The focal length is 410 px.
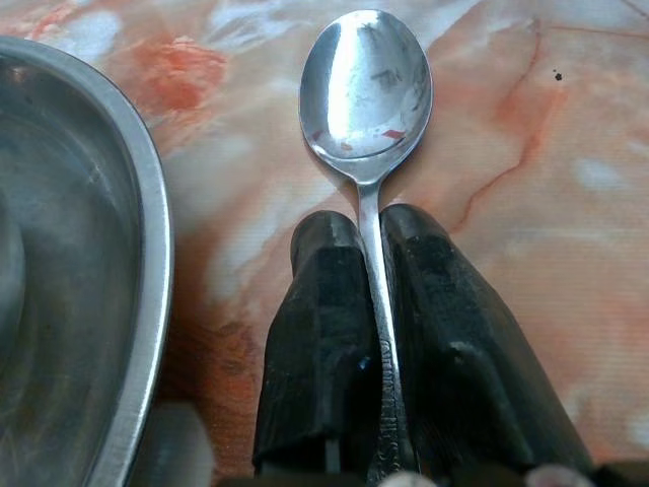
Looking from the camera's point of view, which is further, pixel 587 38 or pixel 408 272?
pixel 587 38

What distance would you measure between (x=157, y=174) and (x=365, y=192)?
5.7 centimetres

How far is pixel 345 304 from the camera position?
0.207 feet

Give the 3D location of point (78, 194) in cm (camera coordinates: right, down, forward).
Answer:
(-7.0, -1.3, 11.6)

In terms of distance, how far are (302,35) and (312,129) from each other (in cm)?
5.1

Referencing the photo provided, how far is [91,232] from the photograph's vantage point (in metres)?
0.11

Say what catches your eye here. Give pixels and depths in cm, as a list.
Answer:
- spoon [367,91]: 12.0 cm

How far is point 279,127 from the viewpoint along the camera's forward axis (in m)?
0.13

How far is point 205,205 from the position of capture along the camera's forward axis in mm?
116

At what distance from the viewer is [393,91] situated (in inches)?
4.69

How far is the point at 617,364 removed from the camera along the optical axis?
0.08m

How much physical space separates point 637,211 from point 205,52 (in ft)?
0.50

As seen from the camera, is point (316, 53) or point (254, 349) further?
point (316, 53)

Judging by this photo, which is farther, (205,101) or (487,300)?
(205,101)

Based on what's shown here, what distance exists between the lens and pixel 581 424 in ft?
0.26

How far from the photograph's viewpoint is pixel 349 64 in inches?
4.79

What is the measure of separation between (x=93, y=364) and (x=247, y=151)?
0.232 feet

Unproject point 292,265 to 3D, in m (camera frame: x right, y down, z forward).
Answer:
(-0.007, 0.006, 0.093)
